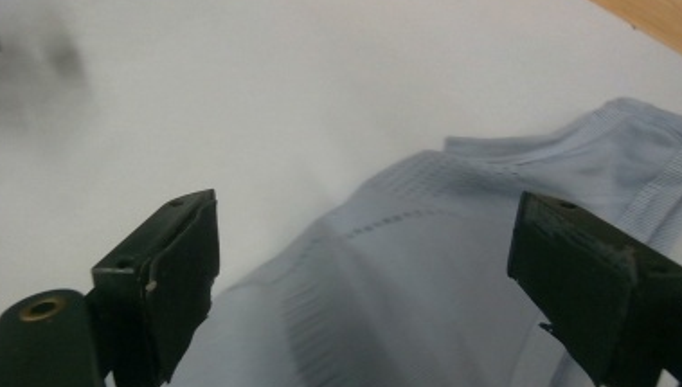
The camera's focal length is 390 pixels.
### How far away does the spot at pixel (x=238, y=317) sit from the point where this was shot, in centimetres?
18.3

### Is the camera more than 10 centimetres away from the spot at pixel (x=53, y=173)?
Yes

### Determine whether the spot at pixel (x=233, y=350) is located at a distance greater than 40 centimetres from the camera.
No

